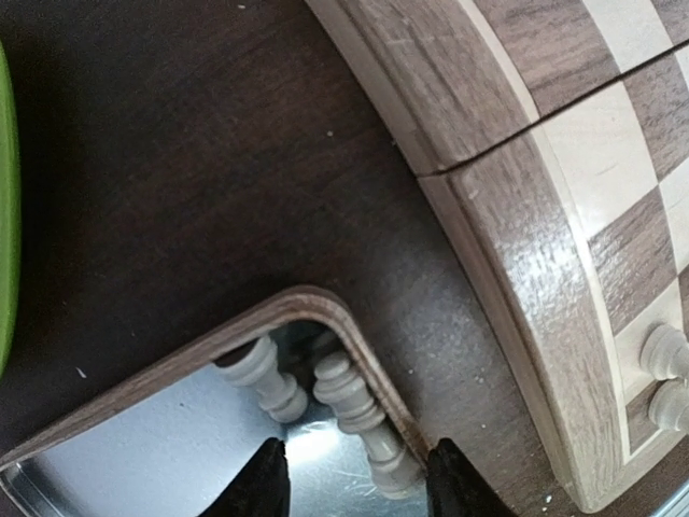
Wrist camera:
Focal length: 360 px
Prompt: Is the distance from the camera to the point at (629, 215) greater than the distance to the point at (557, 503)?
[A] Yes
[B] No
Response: [B] No

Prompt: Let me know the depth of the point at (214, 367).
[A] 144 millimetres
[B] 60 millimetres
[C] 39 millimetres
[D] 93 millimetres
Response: [D] 93 millimetres

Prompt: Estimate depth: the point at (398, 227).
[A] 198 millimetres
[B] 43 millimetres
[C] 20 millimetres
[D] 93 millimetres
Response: [D] 93 millimetres

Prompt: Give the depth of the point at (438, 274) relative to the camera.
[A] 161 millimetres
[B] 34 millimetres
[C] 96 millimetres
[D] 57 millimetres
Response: [C] 96 millimetres

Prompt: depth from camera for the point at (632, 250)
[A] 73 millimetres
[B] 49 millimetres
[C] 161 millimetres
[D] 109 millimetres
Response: [A] 73 millimetres

